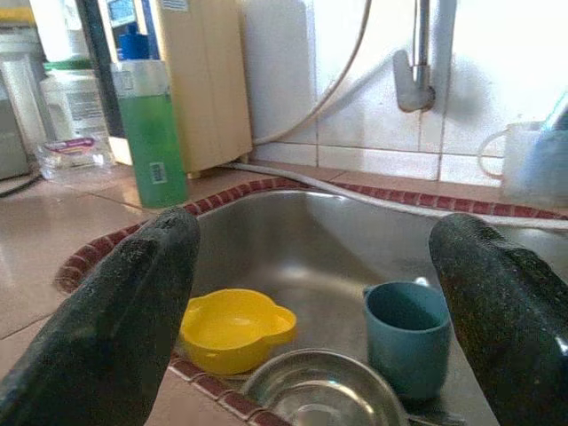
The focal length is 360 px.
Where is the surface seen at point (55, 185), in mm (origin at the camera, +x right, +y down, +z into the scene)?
(-373, -37, 582)

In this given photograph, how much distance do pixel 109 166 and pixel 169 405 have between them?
537 mm

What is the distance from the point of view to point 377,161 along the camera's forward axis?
0.52 meters

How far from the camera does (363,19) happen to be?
406 millimetres

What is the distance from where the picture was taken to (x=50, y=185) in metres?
0.59

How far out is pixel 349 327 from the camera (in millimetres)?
437

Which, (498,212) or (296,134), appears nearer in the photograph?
(498,212)

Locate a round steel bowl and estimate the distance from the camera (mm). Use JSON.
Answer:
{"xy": [325, 391], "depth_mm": 353}

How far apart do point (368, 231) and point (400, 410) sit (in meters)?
0.21

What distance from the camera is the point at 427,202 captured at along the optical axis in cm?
41.4

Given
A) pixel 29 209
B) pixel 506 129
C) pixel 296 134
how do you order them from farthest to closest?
pixel 296 134 > pixel 29 209 > pixel 506 129

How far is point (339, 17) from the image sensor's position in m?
0.49

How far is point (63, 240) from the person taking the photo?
36.5cm

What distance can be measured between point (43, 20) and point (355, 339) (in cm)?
74.2

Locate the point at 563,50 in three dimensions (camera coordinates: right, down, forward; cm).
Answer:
(28.7, -16.3, 36.6)

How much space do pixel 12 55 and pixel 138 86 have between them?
0.58 metres

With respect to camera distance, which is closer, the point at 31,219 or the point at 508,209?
the point at 508,209

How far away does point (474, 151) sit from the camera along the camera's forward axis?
1.446 ft
